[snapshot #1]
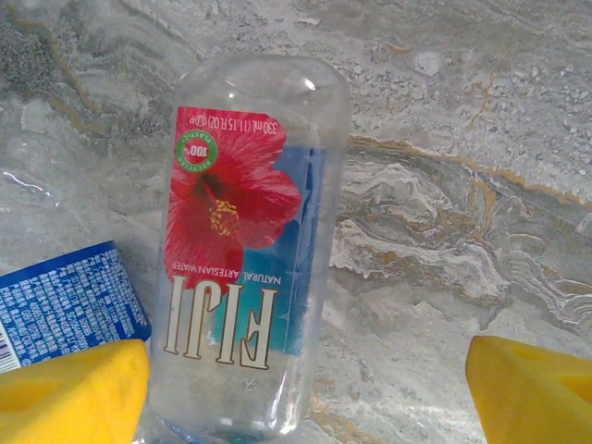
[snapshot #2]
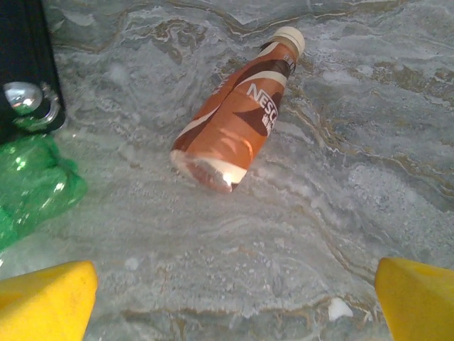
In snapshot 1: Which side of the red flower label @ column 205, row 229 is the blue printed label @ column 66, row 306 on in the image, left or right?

left

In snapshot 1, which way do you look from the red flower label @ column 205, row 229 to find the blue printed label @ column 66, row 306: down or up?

down

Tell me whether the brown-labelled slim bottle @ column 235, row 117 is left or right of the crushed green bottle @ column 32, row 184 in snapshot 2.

right

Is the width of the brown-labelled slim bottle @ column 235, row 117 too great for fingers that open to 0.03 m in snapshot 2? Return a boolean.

true

